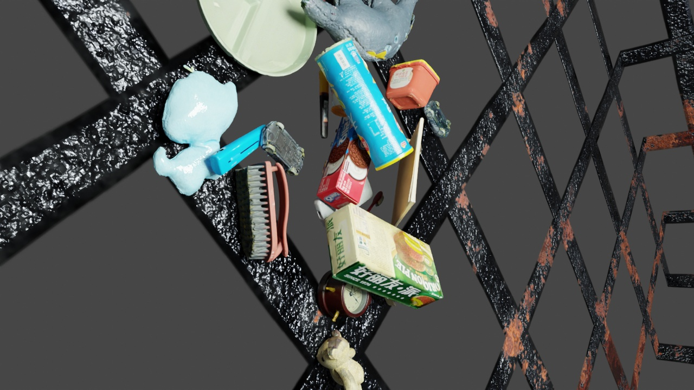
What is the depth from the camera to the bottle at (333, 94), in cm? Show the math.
Opposite edges: (364, 61), (340, 117)
Physical span across the view ≈ 10.8 cm
Apparent span = √((364 - 340)² + (117 - 61)²) = 61 px
Focal length ≈ 500 px
Distance = focal length · physical span / apparent span = 500 · 10.8 / 61 = 88.5 cm
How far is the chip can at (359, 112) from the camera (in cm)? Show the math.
Opposite edges: (331, 46), (396, 162)
Physical span across the view ≈ 22.0 cm
Apparent span = √((396 - 331)² + (162 - 46)²) = 133 px
Distance = focal length · physical span / apparent span = 500 · 22.0 / 133 = 82.7 cm
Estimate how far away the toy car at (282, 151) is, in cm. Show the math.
Opposite edges: (263, 127), (302, 166)
Physical span across the view ≈ 8.6 cm
Apparent span = √((302 - 263)² + (166 - 127)²) = 55 px
Distance = focal length · physical span / apparent span = 500 · 8.6 / 55 = 78.2 cm
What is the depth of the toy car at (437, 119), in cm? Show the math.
Opposite edges: (427, 103), (447, 136)
Physical span across the view ≈ 8.7 cm
Apparent span = √((447 - 427)² + (136 - 103)²) = 39 px
Distance = focal length · physical span / apparent span = 500 · 8.7 / 39 = 111.5 cm
